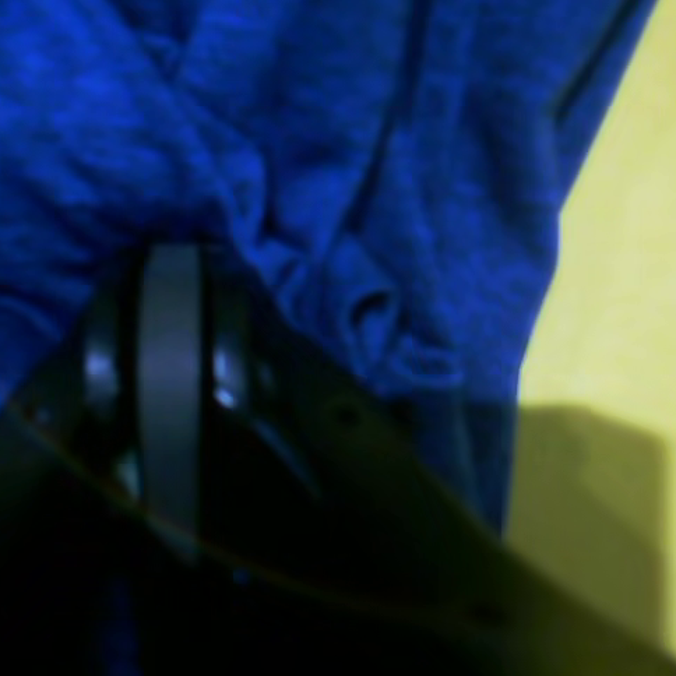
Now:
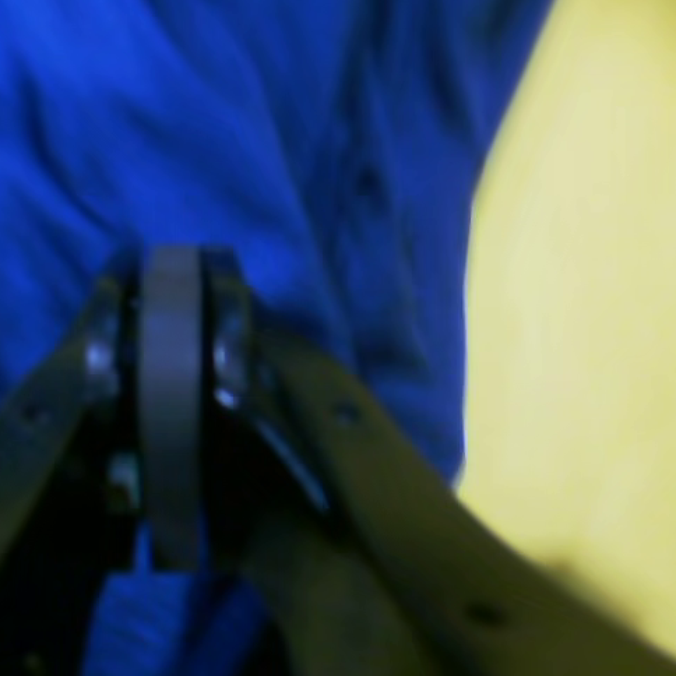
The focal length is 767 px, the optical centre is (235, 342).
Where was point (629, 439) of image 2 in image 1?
out of view
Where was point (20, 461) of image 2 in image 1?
on the gripper
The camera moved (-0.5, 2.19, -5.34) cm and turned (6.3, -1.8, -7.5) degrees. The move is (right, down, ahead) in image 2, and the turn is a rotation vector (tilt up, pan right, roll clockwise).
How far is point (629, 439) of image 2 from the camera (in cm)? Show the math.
In image 1: out of view, so can't triangulate
Estimated depth ≈ 15.8 cm
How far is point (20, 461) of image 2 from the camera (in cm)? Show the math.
In image 1: it moves with the camera, so can't triangulate
Estimated depth ≈ 8.2 cm
